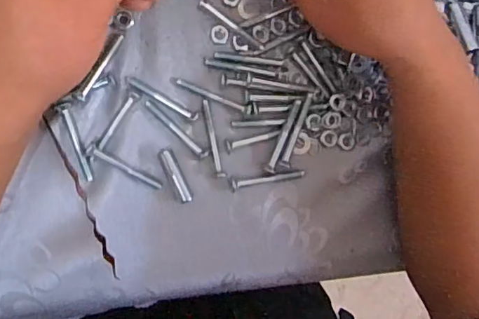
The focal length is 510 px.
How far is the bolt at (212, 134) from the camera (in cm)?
36.5
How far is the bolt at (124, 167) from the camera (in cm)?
35.3
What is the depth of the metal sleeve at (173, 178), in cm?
36.0
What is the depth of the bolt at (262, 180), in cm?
37.2
